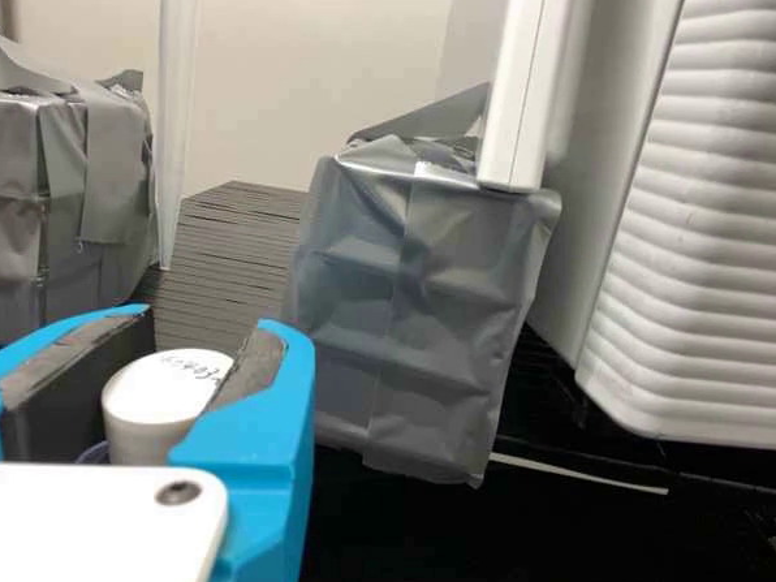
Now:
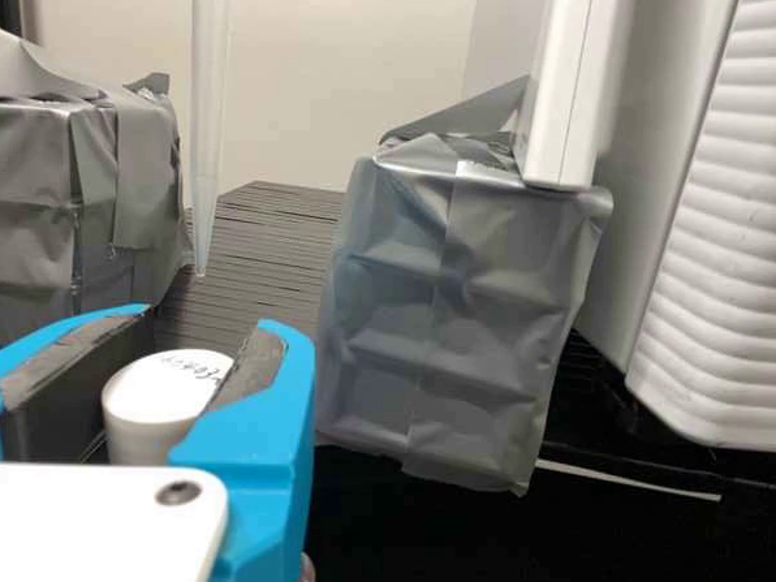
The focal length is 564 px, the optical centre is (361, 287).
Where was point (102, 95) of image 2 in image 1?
[74, 91]
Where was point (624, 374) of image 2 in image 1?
[574, 370]
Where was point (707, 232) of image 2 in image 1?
[648, 234]
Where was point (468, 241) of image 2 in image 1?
[425, 239]
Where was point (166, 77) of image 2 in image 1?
[139, 74]
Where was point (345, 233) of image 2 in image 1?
[308, 231]
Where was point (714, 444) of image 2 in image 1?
[654, 436]
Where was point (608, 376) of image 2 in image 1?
[561, 373]
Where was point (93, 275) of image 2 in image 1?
[59, 268]
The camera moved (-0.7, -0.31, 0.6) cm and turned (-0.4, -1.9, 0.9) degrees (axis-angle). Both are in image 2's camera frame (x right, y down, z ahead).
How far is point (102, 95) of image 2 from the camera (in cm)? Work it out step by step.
Same point in image 1: (74, 91)
Lens distortion: small
Without the rotation = (74, 91) rotated by (0.4, 1.9, -0.9) degrees = (94, 94)
Shift in x = 94 − 102 = -8 px, too small to triangulate
Depth by eye ≈ 27.1 cm
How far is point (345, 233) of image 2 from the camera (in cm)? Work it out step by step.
Same point in image 1: (308, 231)
Lens distortion: small
Without the rotation = (308, 231) rotated by (0.4, 1.9, -0.9) degrees = (326, 228)
Shift in x = 326 − 345 = -19 px
Pixels from centre = 326 − 361 = -35 px
Depth = (focal length × move right − pixels from centre × move ahead) / shift = (564 × (-0.7) − (-35) × 0.6) / (-19) = (-394.8 − (-21)) / (-19) = -373.8 / (-19) = 19.7 cm
